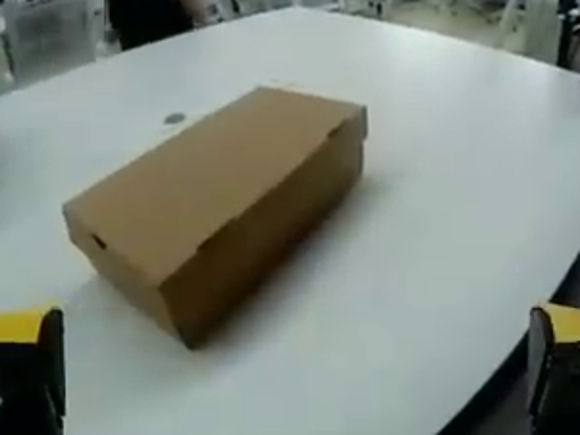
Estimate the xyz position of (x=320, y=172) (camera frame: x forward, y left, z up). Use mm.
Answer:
(399, -30, 44)

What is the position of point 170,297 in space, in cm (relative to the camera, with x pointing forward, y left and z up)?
(28.0, 8.4, -5.9)

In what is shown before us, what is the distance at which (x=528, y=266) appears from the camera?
0.346 meters

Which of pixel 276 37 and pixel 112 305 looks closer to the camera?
pixel 112 305

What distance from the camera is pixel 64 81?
91.9 centimetres

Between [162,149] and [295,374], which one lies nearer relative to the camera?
[295,374]

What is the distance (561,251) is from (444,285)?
0.452ft

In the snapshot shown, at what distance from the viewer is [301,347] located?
12.68 inches

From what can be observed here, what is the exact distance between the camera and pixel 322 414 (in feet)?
0.898

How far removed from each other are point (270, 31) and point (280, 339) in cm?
94.1

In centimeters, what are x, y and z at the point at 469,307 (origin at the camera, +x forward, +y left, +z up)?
(32.8, -15.4, -8.3)

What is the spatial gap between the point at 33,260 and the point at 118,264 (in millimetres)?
196

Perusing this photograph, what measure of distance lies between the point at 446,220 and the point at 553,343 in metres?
0.346

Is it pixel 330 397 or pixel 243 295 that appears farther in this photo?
pixel 243 295

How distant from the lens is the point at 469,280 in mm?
349

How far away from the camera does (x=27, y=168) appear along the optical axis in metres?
0.579

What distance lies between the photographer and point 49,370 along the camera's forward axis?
0.274 feet

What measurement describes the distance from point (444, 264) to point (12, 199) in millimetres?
579

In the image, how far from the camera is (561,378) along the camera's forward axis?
0.238ft

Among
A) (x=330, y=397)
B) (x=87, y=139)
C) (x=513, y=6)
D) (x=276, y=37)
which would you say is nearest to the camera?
(x=330, y=397)

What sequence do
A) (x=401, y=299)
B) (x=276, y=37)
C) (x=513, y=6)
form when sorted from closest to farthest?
(x=401, y=299) → (x=276, y=37) → (x=513, y=6)

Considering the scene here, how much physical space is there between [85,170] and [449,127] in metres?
0.544

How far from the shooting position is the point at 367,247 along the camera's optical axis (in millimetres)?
401
